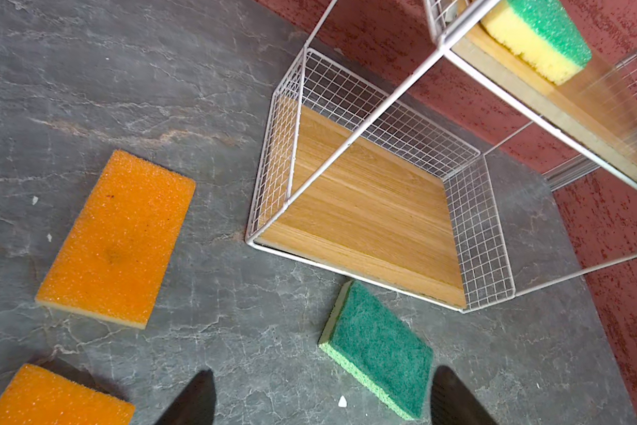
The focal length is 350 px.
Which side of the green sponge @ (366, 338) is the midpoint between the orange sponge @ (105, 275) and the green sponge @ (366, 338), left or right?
left

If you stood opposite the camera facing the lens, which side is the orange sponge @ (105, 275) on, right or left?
right

